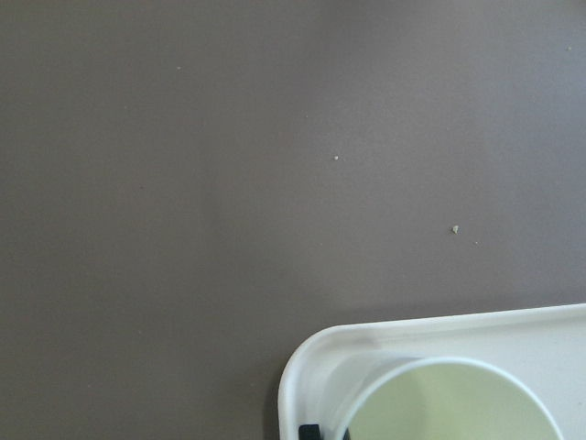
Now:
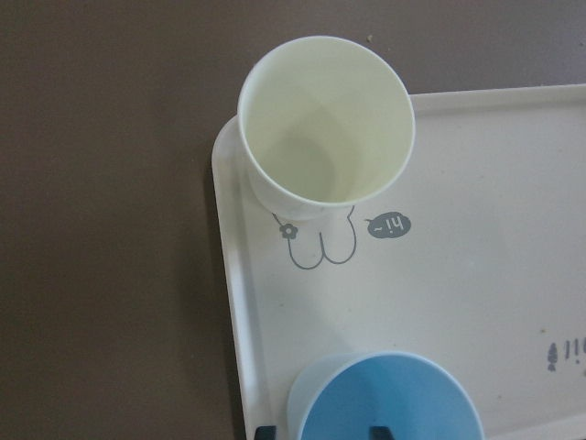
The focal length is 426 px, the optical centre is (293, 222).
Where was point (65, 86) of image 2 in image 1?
[112, 289]
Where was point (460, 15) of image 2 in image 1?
[550, 200]
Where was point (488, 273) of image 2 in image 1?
out of view
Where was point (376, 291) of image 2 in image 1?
out of view
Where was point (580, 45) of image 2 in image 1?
out of view
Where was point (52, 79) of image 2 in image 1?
[98, 280]
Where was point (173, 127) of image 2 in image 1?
[233, 341]
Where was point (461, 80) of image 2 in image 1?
[553, 278]
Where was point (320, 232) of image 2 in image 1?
out of view
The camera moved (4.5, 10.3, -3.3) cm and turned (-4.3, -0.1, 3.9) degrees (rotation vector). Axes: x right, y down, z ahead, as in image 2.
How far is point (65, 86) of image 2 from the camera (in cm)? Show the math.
Match in image 1: (112, 289)
Lens distortion: small
Corrected for the turn = (112, 289) rotated by (4.3, 0.1, -3.9) degrees = (119, 269)
Parallax in y = 269 - 86 = 183 px
Pixels from centre = 269 - 222 = 47 px
Depth = (focal length * move down - pixels from centre * move ahead) / parallax = (426 * 10.3 - 47 * (-3.3)) / 183 = (4387.8 - (-155.1)) / 183 = 4542.9 / 183 = 24.8 cm
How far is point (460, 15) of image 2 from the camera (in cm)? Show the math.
Match in image 1: (550, 200)
Lens distortion: small
Corrected for the turn = (550, 200) rotated by (4.3, 0.1, -3.9) degrees = (550, 150)
Parallax in y = 150 - 15 = 135 px
Pixels from centre = 150 - 222 = -72 px
Depth = (focal length * move down - pixels from centre * move ahead) / parallax = (426 * 10.3 - (-72) * (-3.3)) / 135 = (4387.8 - 237.6) / 135 = 4150.2 / 135 = 30.7 cm
